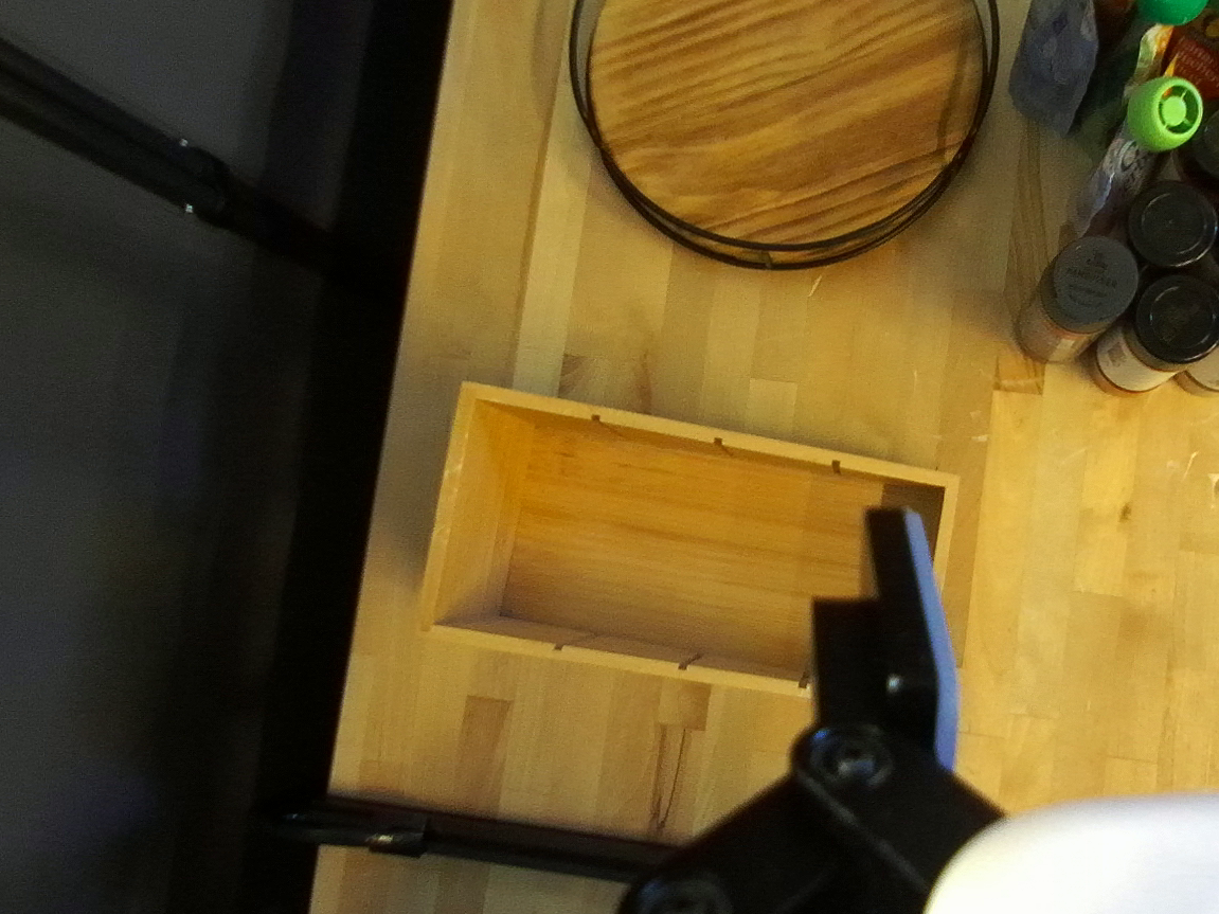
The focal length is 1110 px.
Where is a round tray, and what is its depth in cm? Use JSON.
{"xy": [782, 39], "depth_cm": 64.2}
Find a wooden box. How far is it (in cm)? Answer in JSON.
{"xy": [647, 536], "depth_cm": 63.9}
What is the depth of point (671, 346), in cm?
65.7
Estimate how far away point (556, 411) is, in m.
0.55
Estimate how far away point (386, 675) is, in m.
0.65
